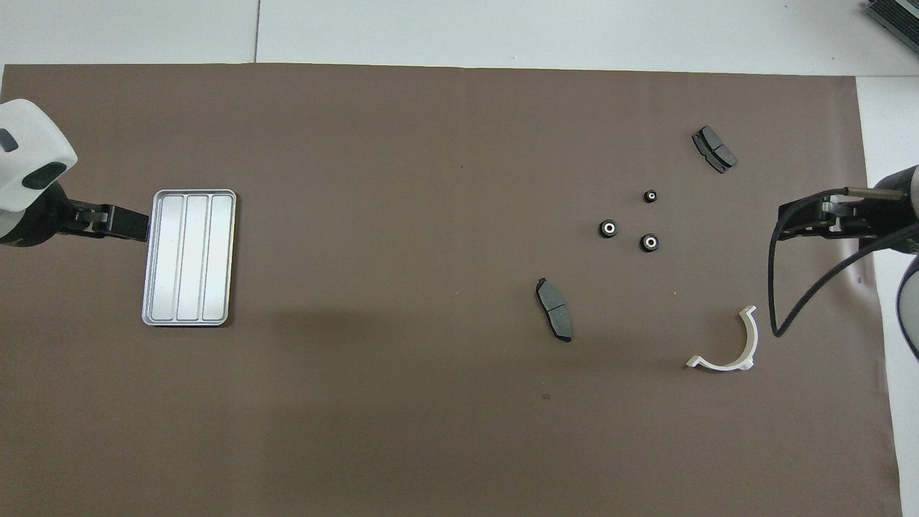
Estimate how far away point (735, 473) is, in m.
0.834
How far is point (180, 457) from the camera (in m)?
0.819
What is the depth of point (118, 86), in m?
0.925
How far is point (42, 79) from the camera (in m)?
0.929
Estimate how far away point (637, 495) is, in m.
0.827
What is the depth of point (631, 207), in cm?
89.6
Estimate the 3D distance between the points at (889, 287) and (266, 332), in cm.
111.1
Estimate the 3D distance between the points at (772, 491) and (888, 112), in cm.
72.8
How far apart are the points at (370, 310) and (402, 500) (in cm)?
32.3
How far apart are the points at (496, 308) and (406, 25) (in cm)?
56.7
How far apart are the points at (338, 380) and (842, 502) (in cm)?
87.6
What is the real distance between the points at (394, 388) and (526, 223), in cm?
37.3
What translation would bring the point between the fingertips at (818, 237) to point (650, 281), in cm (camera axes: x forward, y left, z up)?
32.5, 6.3, -6.5
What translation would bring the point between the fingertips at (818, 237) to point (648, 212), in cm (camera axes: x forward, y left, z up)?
33.9, 6.1, 5.9
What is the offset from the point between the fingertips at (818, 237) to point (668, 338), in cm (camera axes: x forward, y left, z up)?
30.8, 3.8, -16.4
